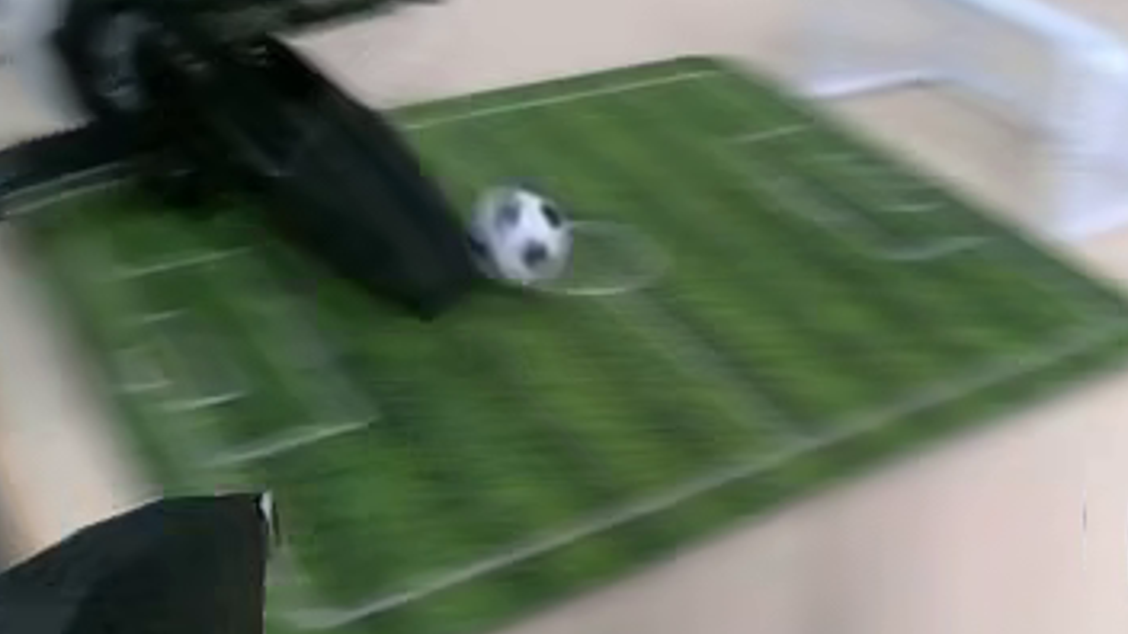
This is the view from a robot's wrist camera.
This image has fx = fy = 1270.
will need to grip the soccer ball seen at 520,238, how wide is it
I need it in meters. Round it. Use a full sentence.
Measured across, the soccer ball seen at 520,238 comes to 0.02m.
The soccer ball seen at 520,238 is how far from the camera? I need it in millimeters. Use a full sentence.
The soccer ball seen at 520,238 lies at roughly 281mm from the camera.
